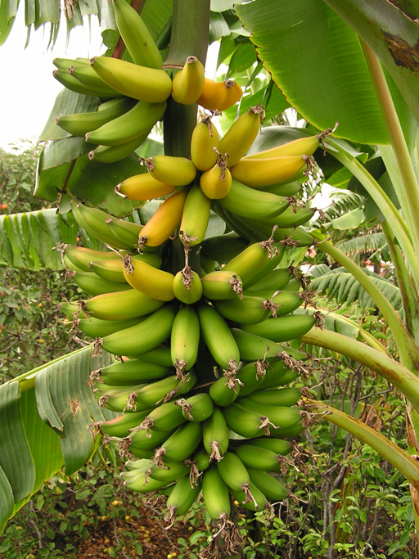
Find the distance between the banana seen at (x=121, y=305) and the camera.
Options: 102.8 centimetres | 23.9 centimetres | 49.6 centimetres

102.8 centimetres

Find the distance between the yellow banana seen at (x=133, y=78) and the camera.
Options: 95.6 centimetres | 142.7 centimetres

95.6 centimetres

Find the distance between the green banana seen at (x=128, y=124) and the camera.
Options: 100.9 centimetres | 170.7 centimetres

100.9 centimetres

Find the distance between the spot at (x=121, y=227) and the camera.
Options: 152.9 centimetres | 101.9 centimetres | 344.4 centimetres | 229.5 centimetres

101.9 centimetres

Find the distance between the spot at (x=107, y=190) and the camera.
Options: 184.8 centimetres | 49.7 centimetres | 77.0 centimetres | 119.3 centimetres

119.3 centimetres

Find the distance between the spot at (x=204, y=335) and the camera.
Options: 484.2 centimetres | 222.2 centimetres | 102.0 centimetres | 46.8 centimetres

102.0 centimetres

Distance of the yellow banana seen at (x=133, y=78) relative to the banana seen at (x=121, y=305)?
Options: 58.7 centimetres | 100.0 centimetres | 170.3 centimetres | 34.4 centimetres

34.4 centimetres

